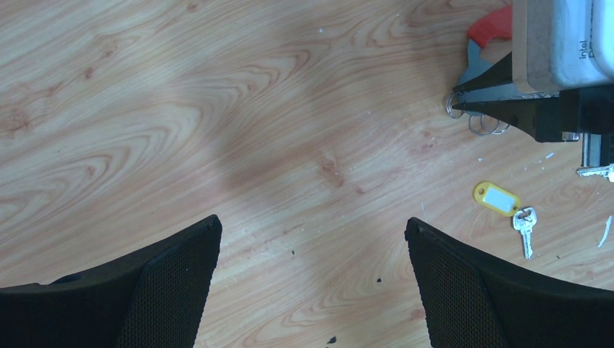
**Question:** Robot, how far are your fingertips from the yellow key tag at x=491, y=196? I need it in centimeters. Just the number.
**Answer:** 22.2

